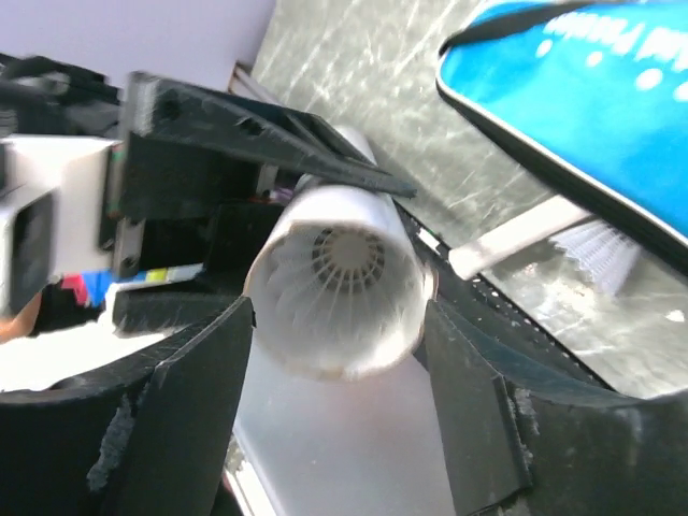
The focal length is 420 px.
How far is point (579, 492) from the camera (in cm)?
5.4
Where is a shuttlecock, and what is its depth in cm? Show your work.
Position in the image: (605, 255)
Edge pixels: (577, 226), (627, 275)
Size in the image = √((627 - 577)² + (275 - 226)²) = 70 px
Real size ≈ 4.8 cm
Distance from the camera = focal length × real size / size in the image = 420 × 4.8 / 70 = 28.8 cm
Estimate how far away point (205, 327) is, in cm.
11.3
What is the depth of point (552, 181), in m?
0.314
